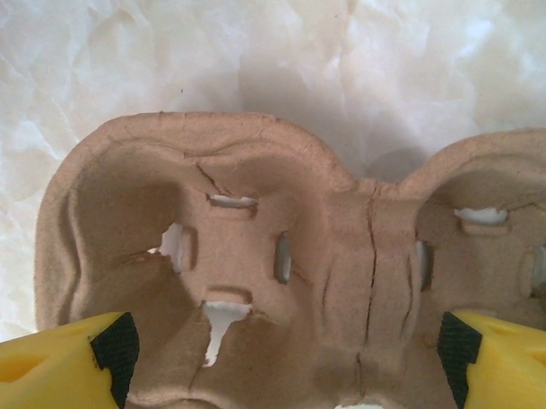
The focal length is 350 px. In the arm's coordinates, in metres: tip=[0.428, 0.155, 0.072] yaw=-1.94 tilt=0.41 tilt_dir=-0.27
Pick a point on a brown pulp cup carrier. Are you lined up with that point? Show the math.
Brown pulp cup carrier: at (343, 333)
Spot straight below the gripper: (292, 284)
Gap right in the picture ≈ 0.016 m
Gap up in the picture ≈ -0.007 m
Picture right, in the arm's axes = (cos(yaw), sin(yaw)) = (cos(-1.94), sin(-1.94)) = (-0.361, -0.933)
Picture up, in the arm's axes = (-sin(yaw), cos(yaw)) = (0.933, -0.361)
Move = gap right × picture right + gap up × picture up = 0.016 × (-0.361, -0.933) + (-0.007) × (0.933, -0.361) = (-0.012, -0.012) m
Goal = tip + move = (0.428, 0.155) + (-0.012, -0.012) = (0.416, 0.143) m
Distance to move = √((-0.012)² + (-0.012)²) = 0.017 m
Lined up (within 0.02 m)? 0.017 < 0.02, so yes
